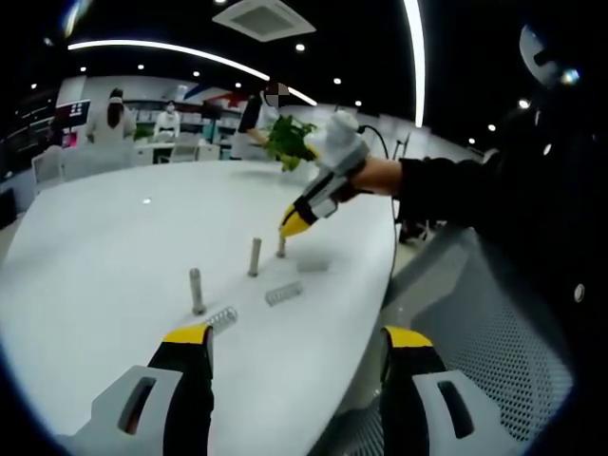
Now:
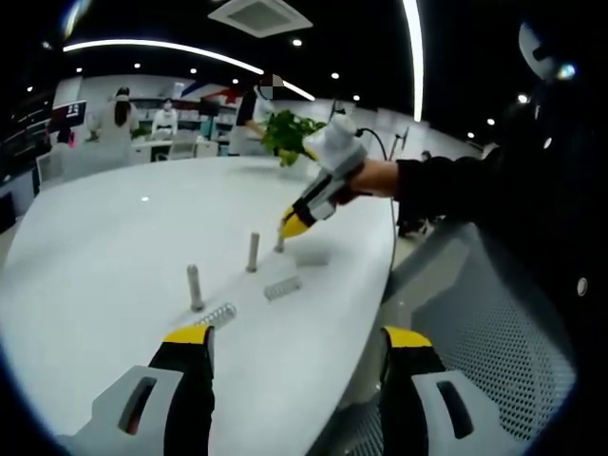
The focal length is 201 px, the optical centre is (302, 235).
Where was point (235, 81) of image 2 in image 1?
[237, 85]
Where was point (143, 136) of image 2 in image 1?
[146, 138]
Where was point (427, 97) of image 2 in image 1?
[428, 101]
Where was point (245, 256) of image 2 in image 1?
[247, 261]
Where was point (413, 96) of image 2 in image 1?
[415, 101]
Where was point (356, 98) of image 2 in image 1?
[358, 103]
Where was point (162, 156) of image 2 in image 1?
[164, 158]
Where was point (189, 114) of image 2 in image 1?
[192, 117]
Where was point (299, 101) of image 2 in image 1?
[301, 106]
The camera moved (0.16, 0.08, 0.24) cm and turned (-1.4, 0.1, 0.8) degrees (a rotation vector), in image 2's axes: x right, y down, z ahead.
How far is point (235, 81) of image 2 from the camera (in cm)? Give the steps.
Match in image 1: (237, 85)
Lens distortion: too large to triangulate
Estimated depth ≈ 386.5 cm
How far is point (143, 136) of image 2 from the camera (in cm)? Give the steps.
Match in image 1: (146, 138)
Lens distortion: too large to triangulate
Estimated depth ≈ 243.3 cm
